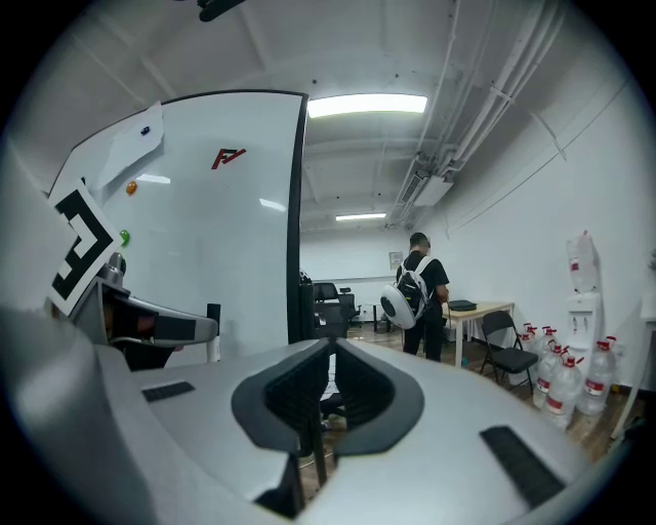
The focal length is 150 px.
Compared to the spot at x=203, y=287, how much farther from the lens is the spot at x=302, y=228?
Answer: The gap is 468.9 cm.
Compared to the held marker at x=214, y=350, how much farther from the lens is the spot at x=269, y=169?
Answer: The gap is 12.6 cm.
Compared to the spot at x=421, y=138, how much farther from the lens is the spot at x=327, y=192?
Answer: The gap is 211.1 cm.
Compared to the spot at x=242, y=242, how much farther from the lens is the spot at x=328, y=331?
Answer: The gap is 126.5 cm.
